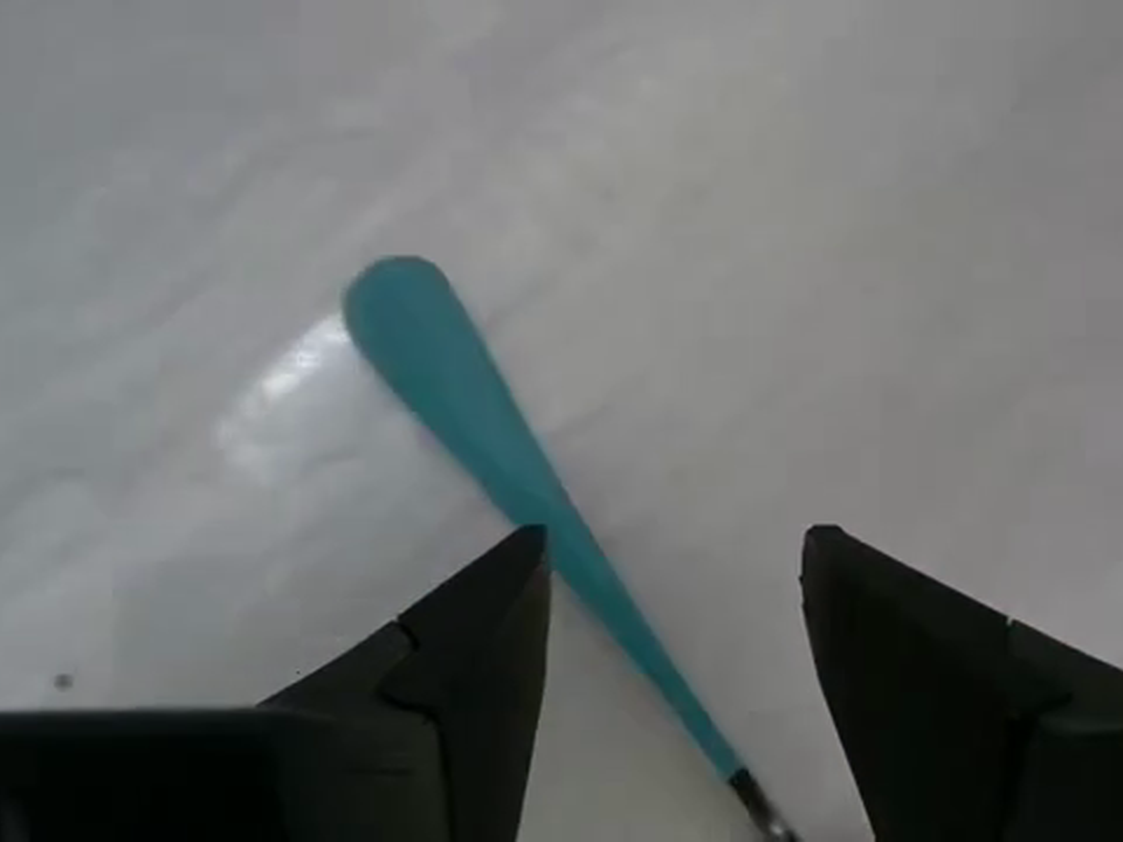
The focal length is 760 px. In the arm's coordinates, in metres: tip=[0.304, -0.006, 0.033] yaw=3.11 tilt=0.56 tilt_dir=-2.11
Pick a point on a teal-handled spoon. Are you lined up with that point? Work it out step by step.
Teal-handled spoon: at (518, 478)
Where the gripper would land: (607, 554)
Error right in the picture ≈ -0.017 m
Error up in the picture ≈ 0.014 m
Picture right, in the arm's axes = (cos(yaw), sin(yaw)) = (cos(3.11), sin(3.11)) = (-1.000, 0.032)
Picture up, in the arm's axes = (-sin(yaw), cos(yaw)) = (-0.032, -1.000)
Move = error right × picture right + error up × picture up = -0.017 × (-1.000, 0.032) + 0.014 × (-0.032, -1.000) = (0.017, -0.015) m
New position = tip + move = (0.304, -0.006) + (0.017, -0.015) = (0.321, -0.021) m
Distance to move = √(0.017² + (-0.015)²) = 0.023 m
Lined up (within 0.02 m)? 0.023 ≥ 0.02, so no
